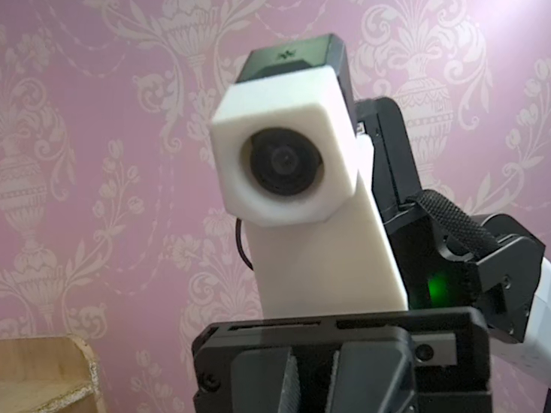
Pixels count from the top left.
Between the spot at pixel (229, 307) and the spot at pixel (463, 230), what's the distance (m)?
0.478 m
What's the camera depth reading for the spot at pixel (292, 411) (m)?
0.137 m
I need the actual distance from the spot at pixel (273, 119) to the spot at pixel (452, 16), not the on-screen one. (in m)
0.593 m
